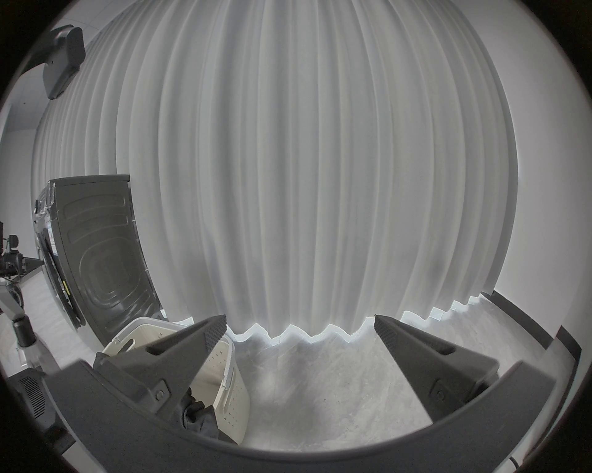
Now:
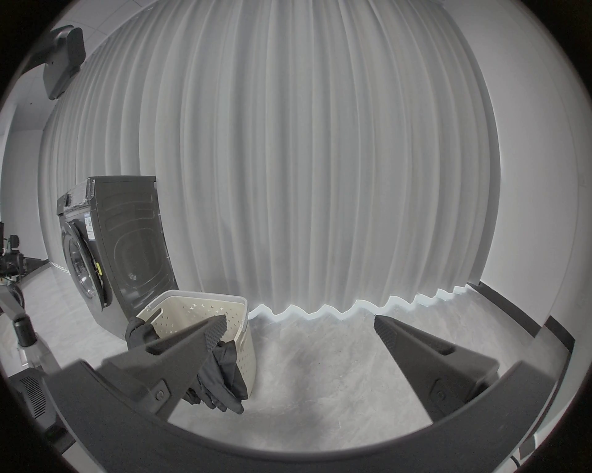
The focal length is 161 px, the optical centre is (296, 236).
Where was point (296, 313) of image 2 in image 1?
[296, 335]
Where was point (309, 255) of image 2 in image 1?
[312, 270]
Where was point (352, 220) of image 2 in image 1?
[367, 227]
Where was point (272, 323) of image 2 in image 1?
[268, 348]
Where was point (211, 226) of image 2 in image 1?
[193, 233]
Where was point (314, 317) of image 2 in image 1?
[318, 339]
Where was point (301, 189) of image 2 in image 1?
[303, 188]
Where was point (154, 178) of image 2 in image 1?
[127, 178]
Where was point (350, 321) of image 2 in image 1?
[360, 344]
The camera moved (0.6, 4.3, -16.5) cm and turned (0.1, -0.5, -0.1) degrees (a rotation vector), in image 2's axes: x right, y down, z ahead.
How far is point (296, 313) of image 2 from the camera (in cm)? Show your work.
Match in image 1: (296, 335)
Lens distortion: too large to triangulate
Depth by eye: about 91.9 cm
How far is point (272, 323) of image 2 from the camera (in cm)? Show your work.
Match in image 1: (268, 348)
Lens distortion: too large to triangulate
Depth by eye: about 83.6 cm
